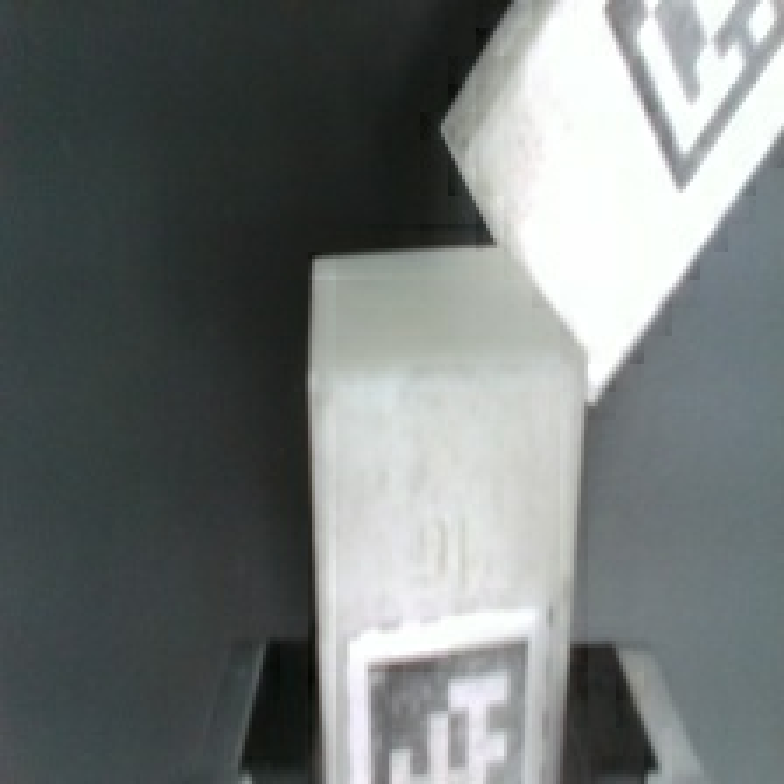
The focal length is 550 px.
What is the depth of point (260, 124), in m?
0.11
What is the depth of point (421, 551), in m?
0.07
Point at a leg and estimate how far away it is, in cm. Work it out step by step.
Position in the image: (449, 491)
Opposite edges: (313, 514), (575, 514)
Size in the image = 575 - 313 = 262 px
True size ~ 3.2 cm
Distance from the camera = focal length * true size / size in the image = 550 * 3.2 / 262 = 6.7 cm
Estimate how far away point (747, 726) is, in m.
0.14
